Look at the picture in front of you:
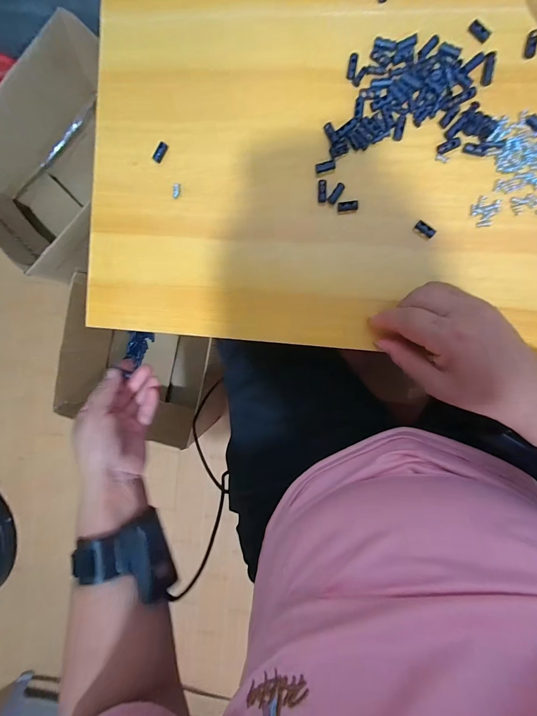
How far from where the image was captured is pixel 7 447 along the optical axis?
99.1 cm

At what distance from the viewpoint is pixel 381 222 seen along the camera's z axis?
0.961ft

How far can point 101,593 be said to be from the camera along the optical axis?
27.7 cm

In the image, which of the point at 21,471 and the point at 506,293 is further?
the point at 21,471

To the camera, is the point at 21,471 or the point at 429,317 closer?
the point at 429,317

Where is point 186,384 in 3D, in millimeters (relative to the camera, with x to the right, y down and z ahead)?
(-213, 69, 832)

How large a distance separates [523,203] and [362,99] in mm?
168

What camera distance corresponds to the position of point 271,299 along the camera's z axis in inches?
12.37

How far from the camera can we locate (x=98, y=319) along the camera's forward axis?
0.33 m

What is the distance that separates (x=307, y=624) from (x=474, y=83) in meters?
0.44

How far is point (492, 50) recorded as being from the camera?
10.68 inches

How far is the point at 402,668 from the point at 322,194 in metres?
0.34

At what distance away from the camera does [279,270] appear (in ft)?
1.02

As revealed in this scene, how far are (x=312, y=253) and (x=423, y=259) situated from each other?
0.10 meters

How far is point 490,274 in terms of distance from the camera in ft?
0.93

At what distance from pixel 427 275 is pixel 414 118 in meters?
0.14

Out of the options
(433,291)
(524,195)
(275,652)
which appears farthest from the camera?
(524,195)

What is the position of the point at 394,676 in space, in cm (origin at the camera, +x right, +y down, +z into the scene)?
(6.5, 16.4, 16.5)

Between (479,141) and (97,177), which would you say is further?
(97,177)

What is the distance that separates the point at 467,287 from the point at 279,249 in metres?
0.17

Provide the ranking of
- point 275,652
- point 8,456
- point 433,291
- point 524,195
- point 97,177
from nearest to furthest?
point 275,652
point 433,291
point 524,195
point 97,177
point 8,456

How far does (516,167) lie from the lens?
10.79 inches

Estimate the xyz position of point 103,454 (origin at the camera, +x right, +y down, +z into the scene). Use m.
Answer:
(-0.158, 0.092, 0.306)
